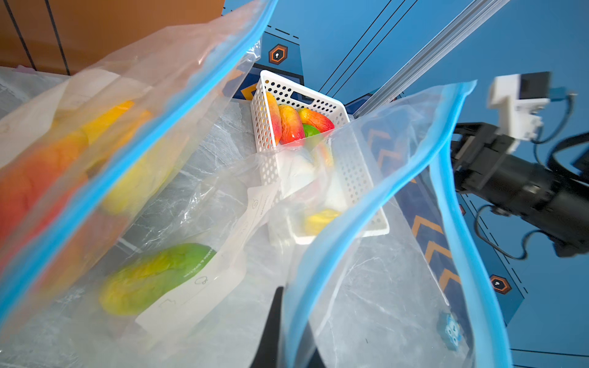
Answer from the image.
Tell me which of point (55, 37) and point (530, 112) sits nearer to the lens.
Answer: Point (530, 112).
Tell me the distance from the camera to point (502, 246).
Answer: ~53.7 cm.
Distance of point (45, 308) relative to point (55, 37)?
Answer: ~32.5 cm.
Compared to point (45, 308), how much farther from the lens is point (48, 51)?
Answer: ~8.6 cm.
Where along the depth axis is point (237, 333), counting from the camera?
Answer: ~28.5 cm.
what depth is point (306, 58) at
Answer: ~48.4 cm.
What's the length of the vector from point (502, 246) to point (306, 58)?
Answer: ~67.3 cm.
Kindly provide the distance between point (237, 333) and point (48, 51).
Answer: ~46.0 cm.
